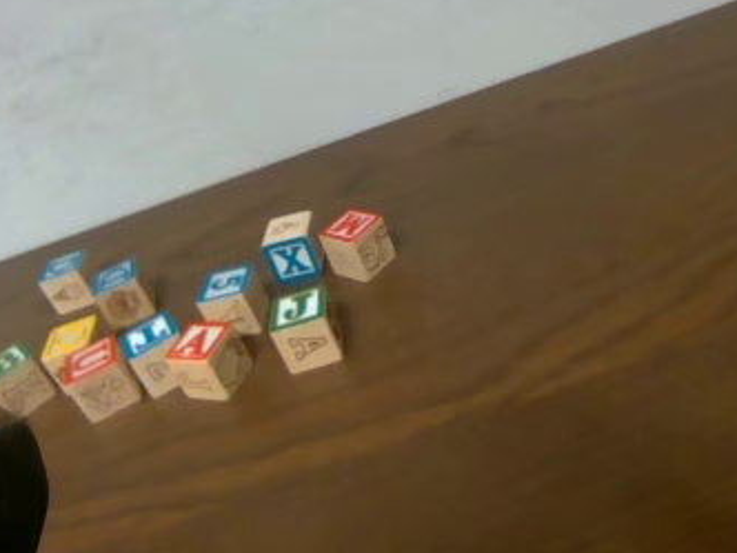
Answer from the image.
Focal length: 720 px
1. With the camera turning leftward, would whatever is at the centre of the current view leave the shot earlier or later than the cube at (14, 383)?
Earlier
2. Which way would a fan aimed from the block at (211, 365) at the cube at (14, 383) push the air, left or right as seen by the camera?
Left
